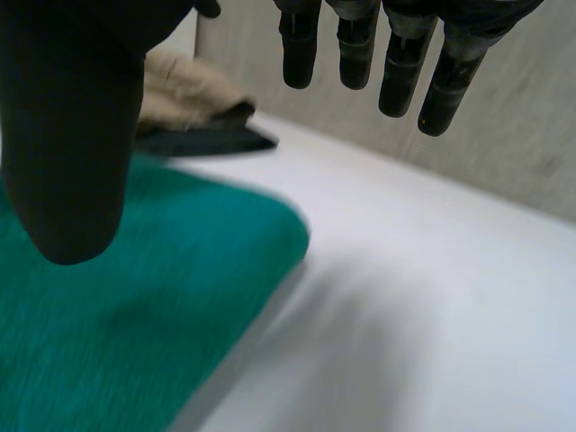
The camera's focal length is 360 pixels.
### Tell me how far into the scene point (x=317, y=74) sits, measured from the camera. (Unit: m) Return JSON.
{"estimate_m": 0.710}

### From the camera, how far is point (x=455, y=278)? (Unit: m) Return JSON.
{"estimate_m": 0.304}

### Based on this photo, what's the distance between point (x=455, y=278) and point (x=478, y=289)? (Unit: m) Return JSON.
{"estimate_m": 0.019}

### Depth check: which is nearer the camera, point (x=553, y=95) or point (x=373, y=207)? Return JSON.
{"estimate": "point (x=373, y=207)"}

